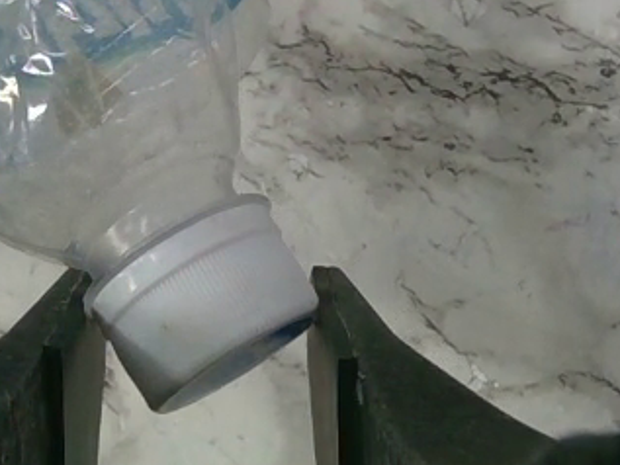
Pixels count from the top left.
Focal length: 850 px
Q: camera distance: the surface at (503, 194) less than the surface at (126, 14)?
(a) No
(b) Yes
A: (a) No
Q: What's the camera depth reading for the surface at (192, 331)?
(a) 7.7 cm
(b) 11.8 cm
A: (b) 11.8 cm
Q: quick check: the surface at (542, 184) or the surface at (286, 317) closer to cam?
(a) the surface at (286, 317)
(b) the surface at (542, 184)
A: (a) the surface at (286, 317)
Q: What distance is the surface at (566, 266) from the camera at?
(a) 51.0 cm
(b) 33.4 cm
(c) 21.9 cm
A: (c) 21.9 cm
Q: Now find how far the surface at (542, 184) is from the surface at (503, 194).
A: 1.1 cm
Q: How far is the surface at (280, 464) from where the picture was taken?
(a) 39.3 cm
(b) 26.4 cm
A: (b) 26.4 cm
